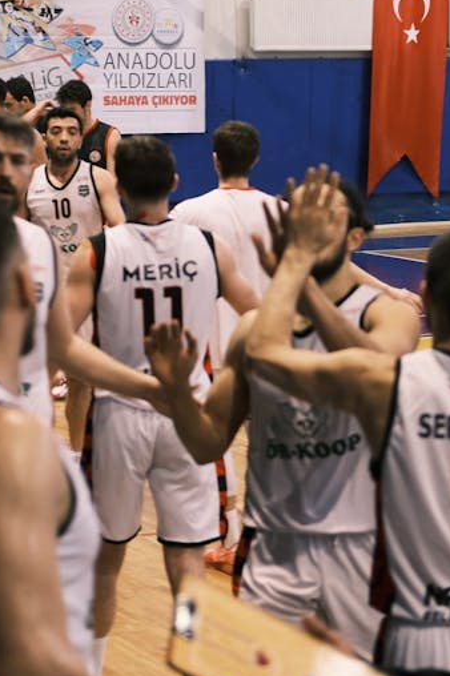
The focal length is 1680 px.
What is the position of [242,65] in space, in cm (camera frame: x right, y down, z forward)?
(21, -310, 1905)

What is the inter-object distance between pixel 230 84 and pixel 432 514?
50.5 feet

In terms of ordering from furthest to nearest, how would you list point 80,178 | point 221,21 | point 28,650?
point 221,21
point 80,178
point 28,650

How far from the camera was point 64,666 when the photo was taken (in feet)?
8.46

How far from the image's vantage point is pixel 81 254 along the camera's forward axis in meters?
6.33

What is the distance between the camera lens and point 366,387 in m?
3.87

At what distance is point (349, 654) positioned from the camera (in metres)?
2.63

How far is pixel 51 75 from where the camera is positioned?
1766cm

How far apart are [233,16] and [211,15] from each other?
0.96 ft

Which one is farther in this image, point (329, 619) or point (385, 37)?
point (385, 37)

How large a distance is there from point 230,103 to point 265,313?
50.4ft

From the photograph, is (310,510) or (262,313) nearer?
(262,313)

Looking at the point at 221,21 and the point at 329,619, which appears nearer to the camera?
the point at 329,619

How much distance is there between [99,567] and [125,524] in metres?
0.20

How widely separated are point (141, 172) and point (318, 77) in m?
13.6

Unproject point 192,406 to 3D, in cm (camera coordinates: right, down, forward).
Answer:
(-8, 16, 411)

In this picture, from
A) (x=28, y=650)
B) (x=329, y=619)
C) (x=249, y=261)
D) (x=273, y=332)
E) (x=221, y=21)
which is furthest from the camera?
(x=221, y=21)

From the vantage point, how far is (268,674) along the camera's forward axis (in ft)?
8.05

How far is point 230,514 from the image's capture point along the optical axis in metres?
8.72

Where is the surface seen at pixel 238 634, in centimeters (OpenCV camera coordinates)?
(2, 43, 251)

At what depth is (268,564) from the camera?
469 cm

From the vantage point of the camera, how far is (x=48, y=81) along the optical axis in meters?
17.6

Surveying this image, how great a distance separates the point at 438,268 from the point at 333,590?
3.50 feet
